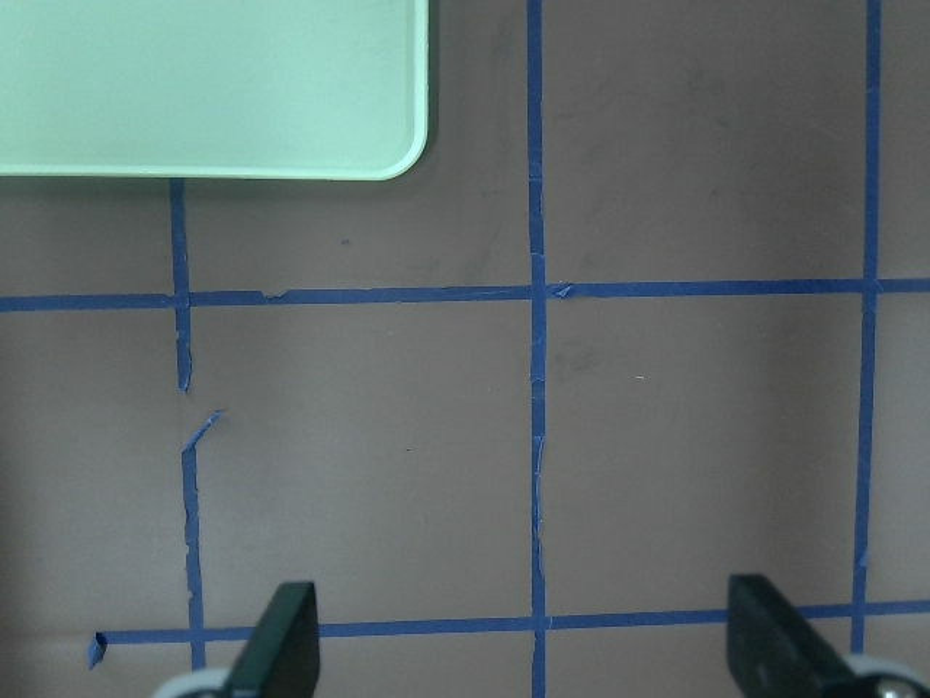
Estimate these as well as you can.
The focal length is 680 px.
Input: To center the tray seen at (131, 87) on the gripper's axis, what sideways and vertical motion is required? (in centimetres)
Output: The gripper should go 23.8 centimetres left and 20.2 centimetres up.
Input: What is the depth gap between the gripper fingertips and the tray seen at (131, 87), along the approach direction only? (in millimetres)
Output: Looks like 306 millimetres.
